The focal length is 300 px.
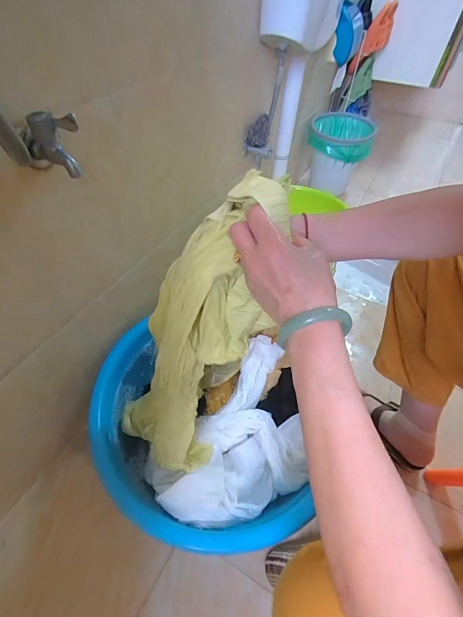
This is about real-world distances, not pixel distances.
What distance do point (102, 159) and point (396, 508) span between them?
1.811 ft

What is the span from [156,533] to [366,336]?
2.402 feet

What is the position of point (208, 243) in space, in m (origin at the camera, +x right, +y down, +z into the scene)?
(-0.027, -0.077, 0.358)

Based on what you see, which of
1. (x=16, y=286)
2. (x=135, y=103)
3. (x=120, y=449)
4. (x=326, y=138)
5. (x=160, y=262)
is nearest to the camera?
(x=16, y=286)

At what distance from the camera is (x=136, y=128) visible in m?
0.511

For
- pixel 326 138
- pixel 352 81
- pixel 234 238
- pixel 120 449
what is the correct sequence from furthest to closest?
pixel 352 81 → pixel 326 138 → pixel 120 449 → pixel 234 238

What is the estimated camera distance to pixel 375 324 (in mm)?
937

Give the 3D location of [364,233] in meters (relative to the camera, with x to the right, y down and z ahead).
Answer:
(0.151, -0.085, 0.343)

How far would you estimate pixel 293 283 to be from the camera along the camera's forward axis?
0.259 m

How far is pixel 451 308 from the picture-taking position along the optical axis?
42.6 centimetres

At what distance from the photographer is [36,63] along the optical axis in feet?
1.139

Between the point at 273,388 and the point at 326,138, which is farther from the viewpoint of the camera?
the point at 326,138

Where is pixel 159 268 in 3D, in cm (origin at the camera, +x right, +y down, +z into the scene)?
(-17.8, -9.8, 74.7)

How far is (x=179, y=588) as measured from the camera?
0.534 meters

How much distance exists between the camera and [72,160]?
0.369 meters

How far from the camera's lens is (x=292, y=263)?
0.263m

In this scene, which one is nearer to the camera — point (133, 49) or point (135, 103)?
point (135, 103)

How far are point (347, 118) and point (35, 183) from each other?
53.25 inches

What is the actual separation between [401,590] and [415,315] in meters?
0.422

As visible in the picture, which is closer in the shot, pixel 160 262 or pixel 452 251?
pixel 452 251

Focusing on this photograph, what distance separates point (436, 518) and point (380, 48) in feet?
5.779

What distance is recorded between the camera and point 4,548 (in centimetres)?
55.3

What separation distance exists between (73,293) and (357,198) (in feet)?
5.022
